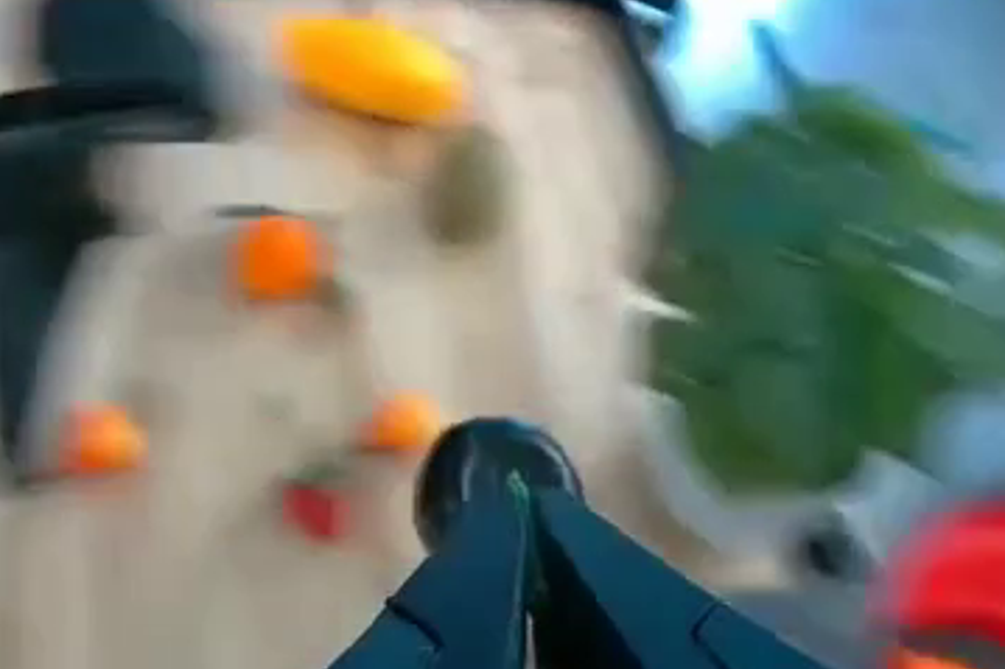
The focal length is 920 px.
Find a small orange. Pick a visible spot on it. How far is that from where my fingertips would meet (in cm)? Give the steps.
Where the fingertips would meet: at (545, 541), depth ≈ 10.9 cm
Small orange: at (278, 250), depth ≈ 47.5 cm
Ahead = object depth − fingertip depth = 47.5 − 10.9 = 36.6 cm
Right of the fingertips ≈ -10.3 cm
Down from the fingertips ≈ -8.8 cm
Total distance = √(ahead² + right² + down²) = √(36.6² + (-10.3)² + (-8.8)²) = 39.0 cm
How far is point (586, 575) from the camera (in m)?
0.081
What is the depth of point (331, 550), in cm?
43.0
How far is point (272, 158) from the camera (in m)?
0.553
